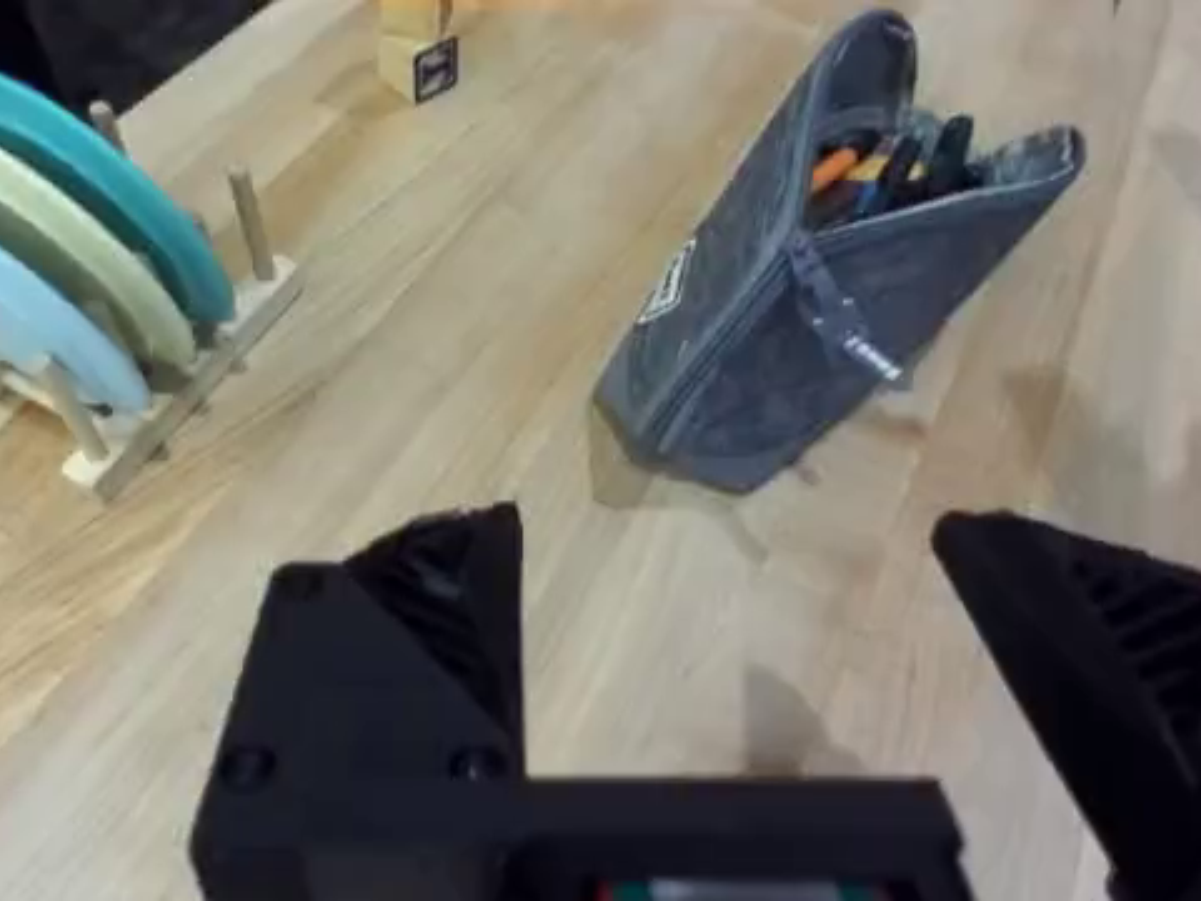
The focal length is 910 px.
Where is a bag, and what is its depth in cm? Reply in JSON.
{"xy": [791, 316], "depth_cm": 31.8}
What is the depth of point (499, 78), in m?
0.489
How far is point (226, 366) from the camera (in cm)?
37.2
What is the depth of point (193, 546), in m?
0.333
